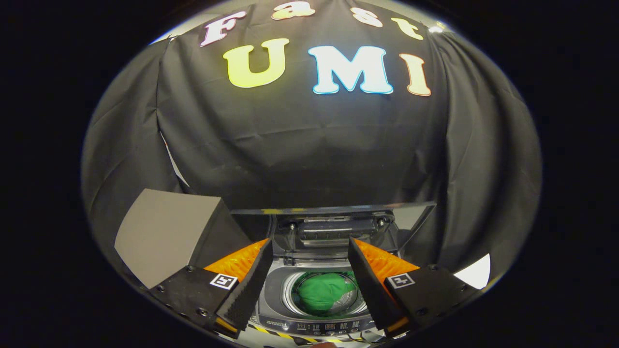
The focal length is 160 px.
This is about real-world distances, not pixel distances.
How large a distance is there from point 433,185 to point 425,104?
0.587 meters

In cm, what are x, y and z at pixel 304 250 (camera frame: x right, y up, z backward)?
(-2.2, -19.9, -33.5)

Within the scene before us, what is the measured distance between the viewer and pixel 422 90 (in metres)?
0.515

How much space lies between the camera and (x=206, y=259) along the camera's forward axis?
6.73 inches

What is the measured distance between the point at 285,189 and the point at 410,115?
84.2 cm

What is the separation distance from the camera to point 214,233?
219 mm

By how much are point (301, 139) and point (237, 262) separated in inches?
27.26

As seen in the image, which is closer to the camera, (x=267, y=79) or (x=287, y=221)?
(x=287, y=221)

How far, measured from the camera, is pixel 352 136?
0.700 m

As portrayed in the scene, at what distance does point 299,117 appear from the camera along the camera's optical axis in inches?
26.05

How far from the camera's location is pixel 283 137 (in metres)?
0.718

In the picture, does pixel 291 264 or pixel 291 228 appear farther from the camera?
pixel 291 264

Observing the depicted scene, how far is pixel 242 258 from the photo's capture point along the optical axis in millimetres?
98

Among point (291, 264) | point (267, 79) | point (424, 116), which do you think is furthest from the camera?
point (424, 116)

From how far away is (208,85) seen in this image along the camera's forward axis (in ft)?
1.576

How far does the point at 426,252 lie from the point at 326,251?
0.924 meters

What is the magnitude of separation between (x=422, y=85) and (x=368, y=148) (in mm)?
520

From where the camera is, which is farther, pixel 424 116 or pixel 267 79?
pixel 424 116

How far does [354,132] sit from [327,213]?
0.580 m

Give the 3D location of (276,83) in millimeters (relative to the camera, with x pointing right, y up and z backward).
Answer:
(-166, 485, -561)

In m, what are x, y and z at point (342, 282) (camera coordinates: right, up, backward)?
(0.151, -0.638, -0.625)

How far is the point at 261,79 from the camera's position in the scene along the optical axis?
541 millimetres

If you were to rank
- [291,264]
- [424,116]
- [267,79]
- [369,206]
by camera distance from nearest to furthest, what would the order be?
[369,206], [291,264], [267,79], [424,116]
